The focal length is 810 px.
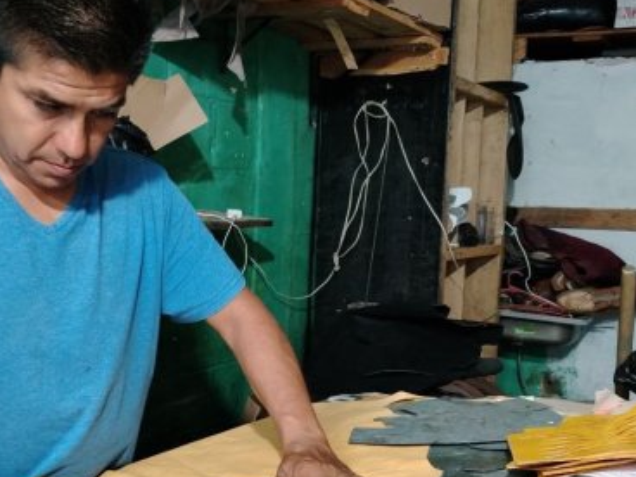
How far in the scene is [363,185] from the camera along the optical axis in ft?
10.7

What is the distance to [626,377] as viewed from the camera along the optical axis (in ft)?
6.39

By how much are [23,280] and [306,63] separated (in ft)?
7.59

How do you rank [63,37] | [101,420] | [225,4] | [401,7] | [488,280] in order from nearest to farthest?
[63,37] < [101,420] < [225,4] < [401,7] < [488,280]

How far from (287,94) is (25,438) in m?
2.20

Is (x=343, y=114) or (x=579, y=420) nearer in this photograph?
(x=579, y=420)

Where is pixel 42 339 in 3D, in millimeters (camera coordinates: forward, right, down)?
(1102, -387, 142)

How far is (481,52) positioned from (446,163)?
1020mm

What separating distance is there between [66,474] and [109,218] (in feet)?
1.28

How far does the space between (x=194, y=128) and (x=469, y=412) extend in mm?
1271

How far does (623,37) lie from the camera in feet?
14.0

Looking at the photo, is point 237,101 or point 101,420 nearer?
point 101,420

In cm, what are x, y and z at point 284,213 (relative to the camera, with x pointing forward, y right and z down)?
(313, -13, -10)

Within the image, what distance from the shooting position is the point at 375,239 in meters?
3.27

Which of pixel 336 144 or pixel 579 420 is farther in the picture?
pixel 336 144

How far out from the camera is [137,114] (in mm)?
2222

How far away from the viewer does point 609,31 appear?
4.17 metres

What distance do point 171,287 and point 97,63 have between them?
473 mm

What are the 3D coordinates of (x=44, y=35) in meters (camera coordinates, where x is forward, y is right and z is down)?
(0.98, -0.34, -0.25)

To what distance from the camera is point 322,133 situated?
3.33m

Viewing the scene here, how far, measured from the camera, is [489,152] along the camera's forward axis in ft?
13.2

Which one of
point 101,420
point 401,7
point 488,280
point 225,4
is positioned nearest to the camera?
point 101,420

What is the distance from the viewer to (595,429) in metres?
1.25
